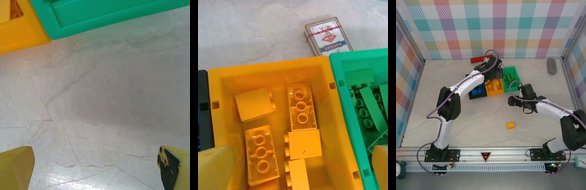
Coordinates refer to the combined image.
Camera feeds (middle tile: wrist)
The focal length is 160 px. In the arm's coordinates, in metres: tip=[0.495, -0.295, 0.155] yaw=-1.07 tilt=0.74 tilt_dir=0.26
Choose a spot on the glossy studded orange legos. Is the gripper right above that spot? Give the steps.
Glossy studded orange legos: at (301, 107)
Spot straight below the gripper: (285, 145)
Offset right in the image ~ 0.019 m
Offset up in the image ~ 0.047 m
Image right, in the arm's axes = (cos(yaw), sin(yaw)) = (cos(-1.07), sin(-1.07)) = (0.480, -0.877)
Image up, in the arm's axes = (-sin(yaw), cos(yaw)) = (0.877, 0.480)
Move = offset right * image right + offset up * image up = 0.019 * (0.480, -0.877) + 0.047 * (0.877, 0.480) = (0.050, 0.006) m
New position = tip + move = (0.495, -0.295) + (0.050, 0.006) = (0.545, -0.289) m
Length of the move = sqrt(0.050**2 + 0.006**2) = 0.050 m
Lined up (within 0.02 m)? 0.050 >= 0.02, so no
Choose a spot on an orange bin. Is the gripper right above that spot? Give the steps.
Orange bin: at (225, 75)
Spot straight below the gripper: (285, 145)
Offset right in the image ~ -0.062 m
Offset up in the image ~ 0.066 m
Image right, in the arm's axes = (cos(yaw), sin(yaw)) = (cos(-1.07), sin(-1.07)) = (0.480, -0.877)
Image up, in the arm's axes = (-sin(yaw), cos(yaw)) = (0.877, 0.480)
Move = offset right * image right + offset up * image up = -0.062 * (0.480, -0.877) + 0.066 * (0.877, 0.480) = (0.028, 0.086) m
New position = tip + move = (0.495, -0.295) + (0.028, 0.086) = (0.523, -0.209) m
Length of the move = sqrt(0.028**2 + 0.086**2) = 0.090 m
Lined up (within 0.02 m)? 0.090 >= 0.02, so no
